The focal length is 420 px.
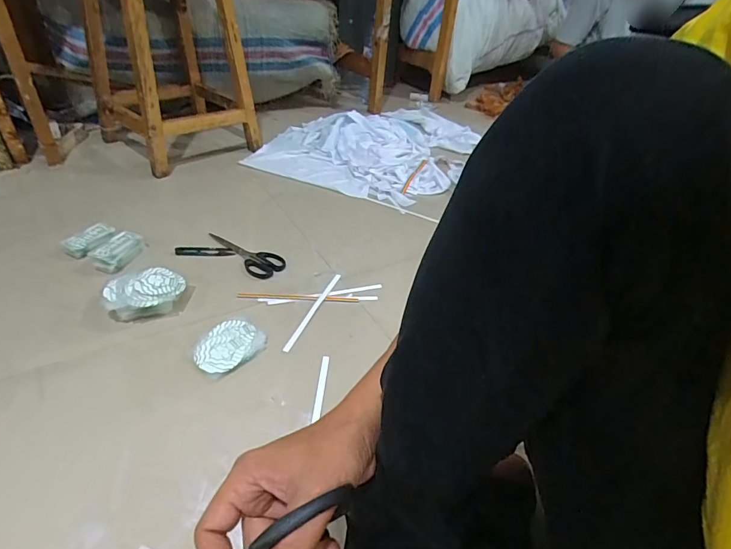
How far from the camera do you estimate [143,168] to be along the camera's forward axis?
102.3 centimetres

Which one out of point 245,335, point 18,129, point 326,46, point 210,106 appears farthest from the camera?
point 326,46

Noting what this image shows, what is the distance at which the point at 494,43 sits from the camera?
2.486m

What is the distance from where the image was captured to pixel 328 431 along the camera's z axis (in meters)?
0.309

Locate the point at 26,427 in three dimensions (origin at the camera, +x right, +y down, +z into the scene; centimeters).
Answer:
(-44.5, 20.1, 55.5)

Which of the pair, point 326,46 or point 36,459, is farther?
point 326,46

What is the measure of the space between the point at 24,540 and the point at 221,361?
0.930ft

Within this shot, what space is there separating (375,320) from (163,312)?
359 mm

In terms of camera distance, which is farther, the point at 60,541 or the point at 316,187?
the point at 316,187

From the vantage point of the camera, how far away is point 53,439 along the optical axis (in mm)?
550

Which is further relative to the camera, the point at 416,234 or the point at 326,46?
the point at 326,46

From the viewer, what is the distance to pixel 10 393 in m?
0.582

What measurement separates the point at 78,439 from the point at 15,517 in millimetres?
98

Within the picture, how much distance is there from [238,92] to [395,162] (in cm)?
46.3

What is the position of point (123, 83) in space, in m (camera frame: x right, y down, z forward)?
(-0.585, -0.463, 1.025)

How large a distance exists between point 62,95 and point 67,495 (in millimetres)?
1049

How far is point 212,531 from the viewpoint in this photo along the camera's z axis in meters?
0.282

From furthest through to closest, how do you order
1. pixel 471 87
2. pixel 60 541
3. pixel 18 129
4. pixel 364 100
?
pixel 471 87 → pixel 364 100 → pixel 18 129 → pixel 60 541

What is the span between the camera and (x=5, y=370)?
59.7 cm

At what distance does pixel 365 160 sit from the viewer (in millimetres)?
1219

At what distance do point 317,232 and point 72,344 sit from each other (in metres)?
0.488

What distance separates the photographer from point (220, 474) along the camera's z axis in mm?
521

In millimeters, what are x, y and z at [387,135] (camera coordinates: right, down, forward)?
(71, -447, 1363)
